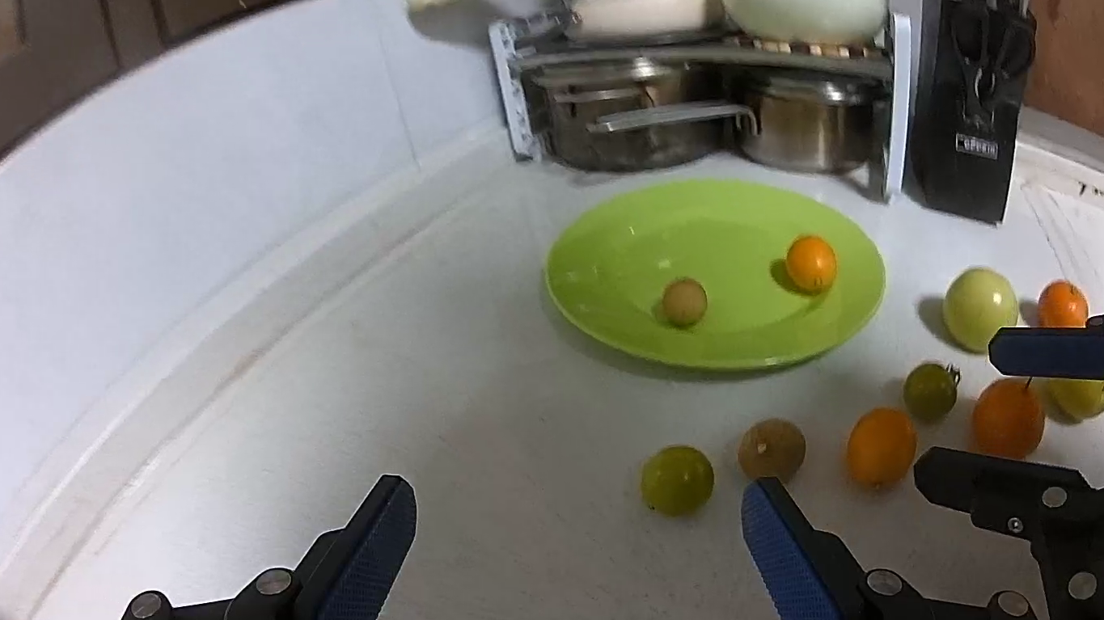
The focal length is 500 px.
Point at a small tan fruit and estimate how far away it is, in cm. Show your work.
Pixel: (683, 301)
Edge pixels: (676, 281), (691, 327)
Size in pixels = √((691 - 676)² + (327 - 281)²) = 48 px
Physical size ≈ 2.7 cm
Distance from the camera = focal length × physical size / size in pixels = 500 × 2.7 / 48 = 28.1 cm
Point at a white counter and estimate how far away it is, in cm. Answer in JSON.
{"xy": [504, 610], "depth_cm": 17.6}
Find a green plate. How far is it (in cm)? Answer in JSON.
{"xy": [609, 238], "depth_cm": 35.9}
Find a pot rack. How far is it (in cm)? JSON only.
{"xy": [896, 109], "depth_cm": 30.3}
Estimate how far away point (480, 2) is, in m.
0.44
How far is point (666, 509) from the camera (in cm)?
18.8
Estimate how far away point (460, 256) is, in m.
0.40
